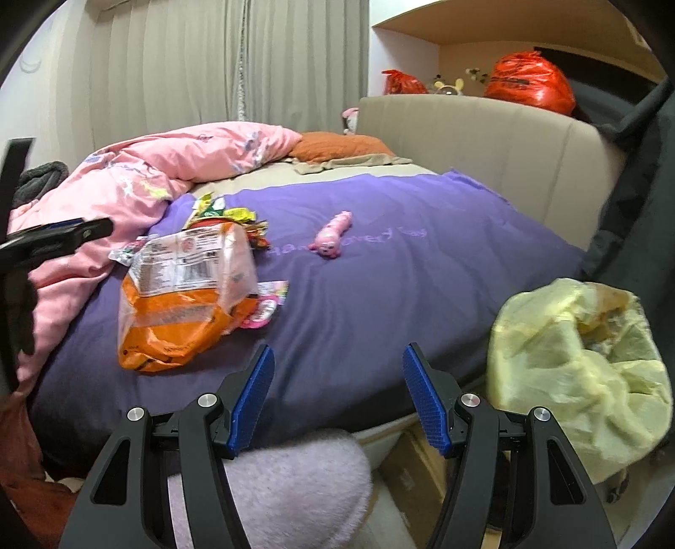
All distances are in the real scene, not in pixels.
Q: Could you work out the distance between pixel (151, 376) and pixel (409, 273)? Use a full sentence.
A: The direct distance between pixel (151, 376) and pixel (409, 273) works out to 0.320m.
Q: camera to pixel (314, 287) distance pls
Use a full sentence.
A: Relative to the camera, pixel (314, 287) sits at a depth of 0.309m.
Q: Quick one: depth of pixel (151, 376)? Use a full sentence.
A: In camera coordinates, pixel (151, 376) has a depth of 0.190m.
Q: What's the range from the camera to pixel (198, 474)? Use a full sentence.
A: The depth of pixel (198, 474) is 0.044m.
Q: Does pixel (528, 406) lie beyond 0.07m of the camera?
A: Yes
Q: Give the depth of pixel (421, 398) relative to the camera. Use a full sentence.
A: In camera coordinates, pixel (421, 398) has a depth of 0.089m.
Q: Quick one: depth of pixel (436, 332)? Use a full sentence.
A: From the viewpoint of this photo, pixel (436, 332) is 0.251m away.
